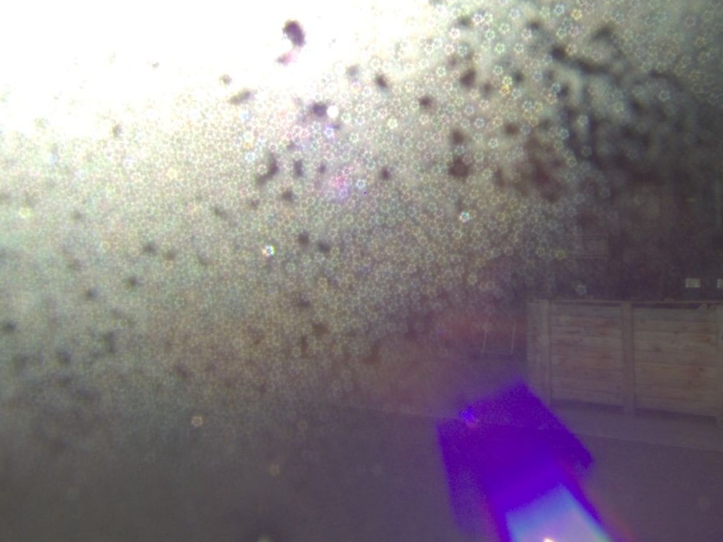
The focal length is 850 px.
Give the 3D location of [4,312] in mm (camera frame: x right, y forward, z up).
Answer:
(-4966, 11973, -547)

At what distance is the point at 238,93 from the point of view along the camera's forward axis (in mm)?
18487

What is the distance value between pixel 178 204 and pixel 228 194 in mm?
843

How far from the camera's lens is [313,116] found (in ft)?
65.0

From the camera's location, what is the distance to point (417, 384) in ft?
31.0

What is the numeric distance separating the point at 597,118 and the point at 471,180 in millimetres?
5662

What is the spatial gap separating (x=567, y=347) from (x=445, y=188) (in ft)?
54.2

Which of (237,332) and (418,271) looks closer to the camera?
(237,332)

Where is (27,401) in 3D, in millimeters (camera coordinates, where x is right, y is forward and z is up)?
(-3285, 8510, -1234)

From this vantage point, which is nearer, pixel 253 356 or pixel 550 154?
pixel 253 356

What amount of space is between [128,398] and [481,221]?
628 inches

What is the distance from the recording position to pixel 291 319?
12.1 m

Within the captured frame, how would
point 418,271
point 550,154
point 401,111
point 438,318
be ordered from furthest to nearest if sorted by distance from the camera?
point 550,154 → point 401,111 → point 418,271 → point 438,318

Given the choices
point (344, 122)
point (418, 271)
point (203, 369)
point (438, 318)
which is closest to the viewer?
point (203, 369)

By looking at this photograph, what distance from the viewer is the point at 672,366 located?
7222 mm

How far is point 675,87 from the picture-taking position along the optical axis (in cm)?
1594

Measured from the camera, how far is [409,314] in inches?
578

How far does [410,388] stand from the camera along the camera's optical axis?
9.13 metres

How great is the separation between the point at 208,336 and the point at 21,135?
369cm

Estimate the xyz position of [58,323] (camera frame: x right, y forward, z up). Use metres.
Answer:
(-3.91, 11.07, -0.64)

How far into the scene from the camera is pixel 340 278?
45.6 ft

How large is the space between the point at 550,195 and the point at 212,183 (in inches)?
487

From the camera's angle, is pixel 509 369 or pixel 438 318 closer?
pixel 509 369
